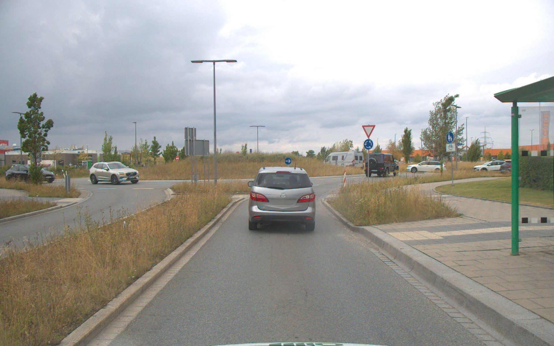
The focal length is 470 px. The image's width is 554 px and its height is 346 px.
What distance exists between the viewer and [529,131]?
7.21 metres

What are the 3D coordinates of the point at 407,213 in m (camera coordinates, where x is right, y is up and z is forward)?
(3.47, -1.14, 12.81)

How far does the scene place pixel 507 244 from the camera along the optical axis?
26.3 ft

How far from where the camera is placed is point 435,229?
10.2m

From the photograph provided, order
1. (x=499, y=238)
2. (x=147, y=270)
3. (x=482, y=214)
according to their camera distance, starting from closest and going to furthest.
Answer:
1. (x=147, y=270)
2. (x=499, y=238)
3. (x=482, y=214)

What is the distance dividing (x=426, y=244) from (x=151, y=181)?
31703mm

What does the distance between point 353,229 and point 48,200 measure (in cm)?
1717

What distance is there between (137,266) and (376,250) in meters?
4.67

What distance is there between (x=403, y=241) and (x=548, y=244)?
238 cm

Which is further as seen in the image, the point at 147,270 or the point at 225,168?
the point at 225,168

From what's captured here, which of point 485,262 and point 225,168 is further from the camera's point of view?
point 225,168

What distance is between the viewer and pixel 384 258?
8.35 meters

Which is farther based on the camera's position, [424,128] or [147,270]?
[424,128]

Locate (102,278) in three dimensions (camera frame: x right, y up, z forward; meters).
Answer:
(-1.90, -1.11, 4.96)

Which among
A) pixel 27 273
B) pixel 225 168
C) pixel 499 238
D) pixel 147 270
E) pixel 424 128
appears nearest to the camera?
pixel 27 273

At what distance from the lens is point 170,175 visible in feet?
134

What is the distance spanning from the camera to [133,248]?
7055 millimetres

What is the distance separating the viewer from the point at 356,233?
11.5 metres

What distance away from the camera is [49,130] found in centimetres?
3147

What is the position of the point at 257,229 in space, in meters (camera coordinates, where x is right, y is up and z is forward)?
(-0.59, -1.39, 11.55)

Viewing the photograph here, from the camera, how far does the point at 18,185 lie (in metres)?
30.3

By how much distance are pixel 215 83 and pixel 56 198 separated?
1028cm

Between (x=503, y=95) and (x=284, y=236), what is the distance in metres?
5.72
